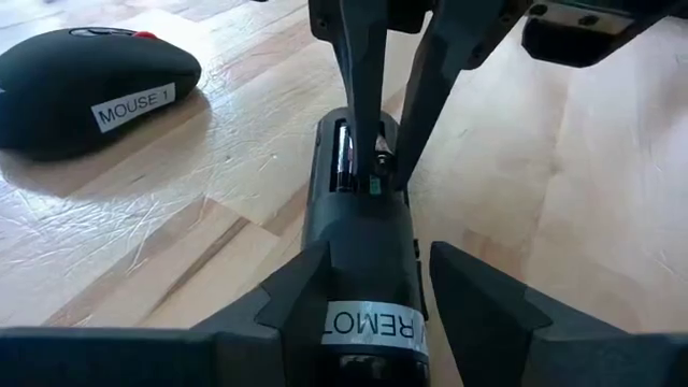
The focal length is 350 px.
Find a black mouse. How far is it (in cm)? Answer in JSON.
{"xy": [92, 87], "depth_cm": 15.3}
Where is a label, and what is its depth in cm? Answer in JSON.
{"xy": [370, 321], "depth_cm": 10.0}
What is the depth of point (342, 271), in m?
0.110
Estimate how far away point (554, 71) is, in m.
0.251
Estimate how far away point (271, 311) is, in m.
0.064
